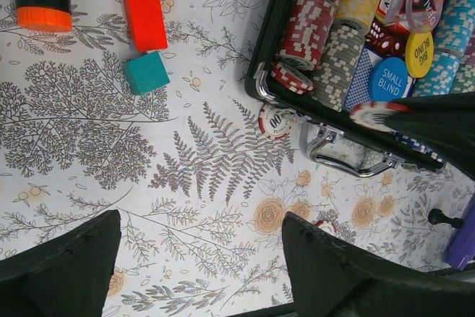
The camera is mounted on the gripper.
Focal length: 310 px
the teal block along-axis offset from the jaw tips: 4.9 inches
lateral gap from the jaws to the red-and-white chip at (371, 112): right by 4.3 inches
range to the yellow button at (419, 45): 12.5 inches
the red-and-white chip at (371, 112) distance along gripper axis: 2.9 inches
hand lateral shift for the yellow button at (419, 45): right by 8.8 inches
